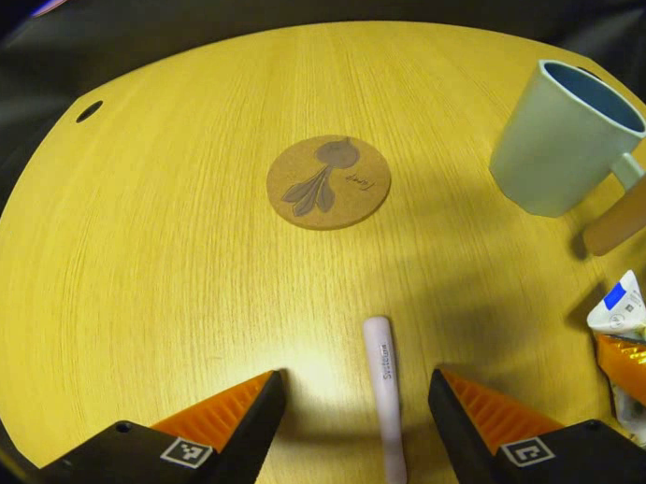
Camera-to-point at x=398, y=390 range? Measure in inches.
Roughly 4.6 inches.
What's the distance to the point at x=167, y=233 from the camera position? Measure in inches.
6.8 inches or so.
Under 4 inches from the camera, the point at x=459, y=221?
No
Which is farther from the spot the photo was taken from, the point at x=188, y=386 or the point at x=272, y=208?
Looks like the point at x=272, y=208.
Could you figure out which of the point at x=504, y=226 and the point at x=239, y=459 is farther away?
The point at x=504, y=226 is the more distant one.
